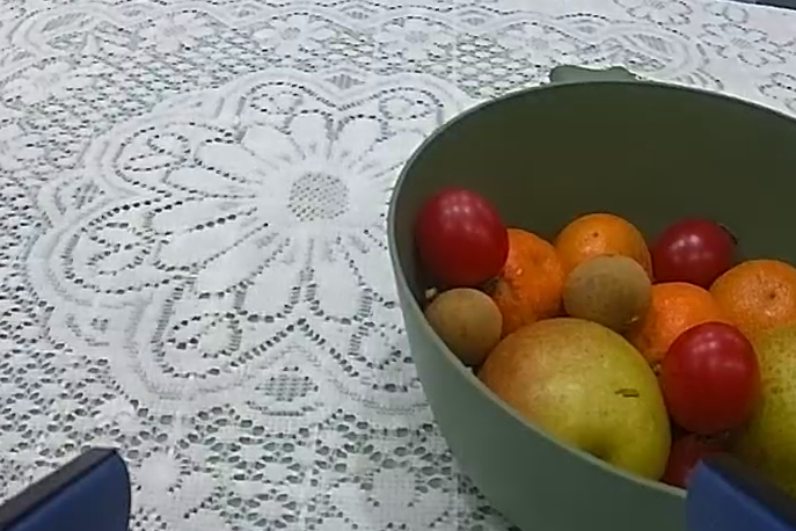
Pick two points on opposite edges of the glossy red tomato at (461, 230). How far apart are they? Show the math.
Real span ≈ 3.0 cm
Endpoints: (461, 188), (461, 286)
Span in the image = 286 − 188 = 98 px
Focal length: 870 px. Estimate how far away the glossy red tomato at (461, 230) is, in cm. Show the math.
Distance = focal length × real span / span in the image = 870 × 3.0 / 98 = 26.6 cm
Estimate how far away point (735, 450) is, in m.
0.25
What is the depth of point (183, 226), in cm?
37.1
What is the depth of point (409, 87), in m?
0.48
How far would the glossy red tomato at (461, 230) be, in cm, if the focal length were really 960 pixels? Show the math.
Distance = focal length × real span / span in the image = 960 × 3.0 / 98 = 29.4 cm
